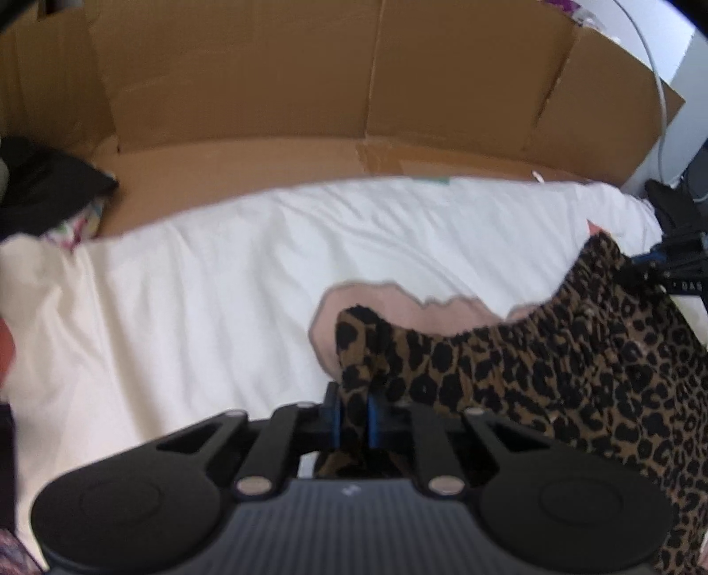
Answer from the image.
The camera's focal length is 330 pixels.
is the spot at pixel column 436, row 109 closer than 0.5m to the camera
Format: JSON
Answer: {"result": true}
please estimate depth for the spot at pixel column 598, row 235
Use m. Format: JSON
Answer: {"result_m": 0.252}
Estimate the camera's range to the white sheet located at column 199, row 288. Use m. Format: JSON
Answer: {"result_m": 0.193}
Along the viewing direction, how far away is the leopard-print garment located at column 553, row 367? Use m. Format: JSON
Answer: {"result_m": 0.182}
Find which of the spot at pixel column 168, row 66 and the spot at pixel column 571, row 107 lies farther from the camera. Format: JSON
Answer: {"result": "spot at pixel column 571, row 107"}
